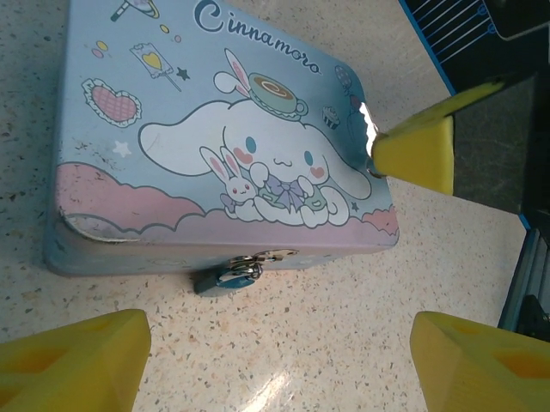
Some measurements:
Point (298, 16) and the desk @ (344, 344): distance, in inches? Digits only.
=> 13.0
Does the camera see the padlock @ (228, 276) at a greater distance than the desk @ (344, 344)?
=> Nope
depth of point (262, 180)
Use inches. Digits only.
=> 5.7
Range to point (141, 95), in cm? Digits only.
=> 12.3
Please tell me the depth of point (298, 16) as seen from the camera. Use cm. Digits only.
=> 36.2
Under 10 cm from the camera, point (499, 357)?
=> Yep
